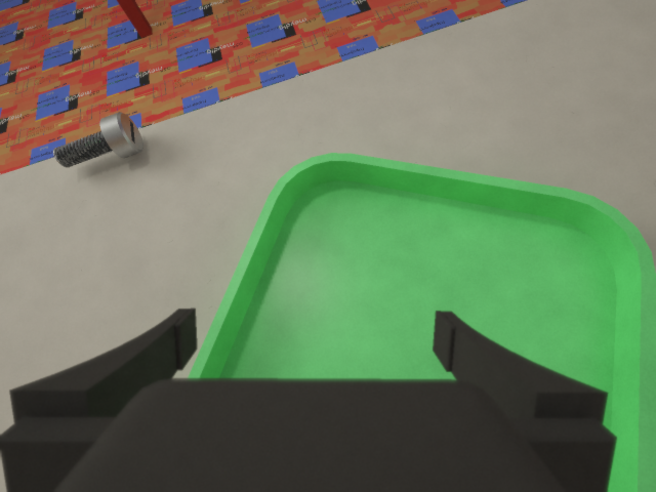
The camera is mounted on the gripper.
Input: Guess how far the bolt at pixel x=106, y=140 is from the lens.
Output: 26.4 cm
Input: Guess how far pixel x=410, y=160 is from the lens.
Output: 24.6 cm
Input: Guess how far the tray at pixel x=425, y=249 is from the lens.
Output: 21.5 cm
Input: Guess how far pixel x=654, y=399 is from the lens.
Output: 15.0 cm
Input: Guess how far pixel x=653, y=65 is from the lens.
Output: 24.7 cm
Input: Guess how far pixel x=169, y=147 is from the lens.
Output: 28.7 cm
